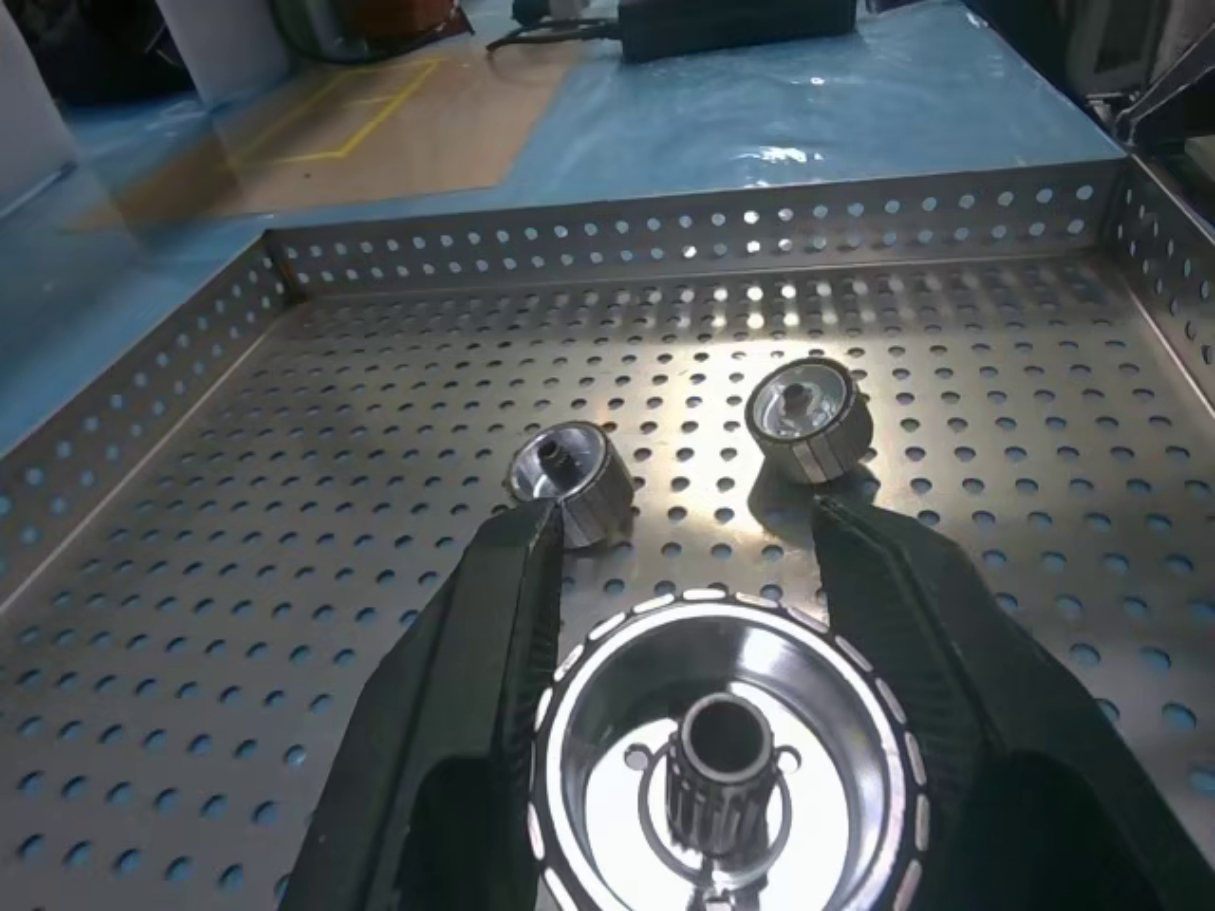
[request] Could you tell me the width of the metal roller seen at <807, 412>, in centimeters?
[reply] Close to 3.3 cm.
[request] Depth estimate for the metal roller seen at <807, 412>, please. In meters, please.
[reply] Depth: 0.225 m.
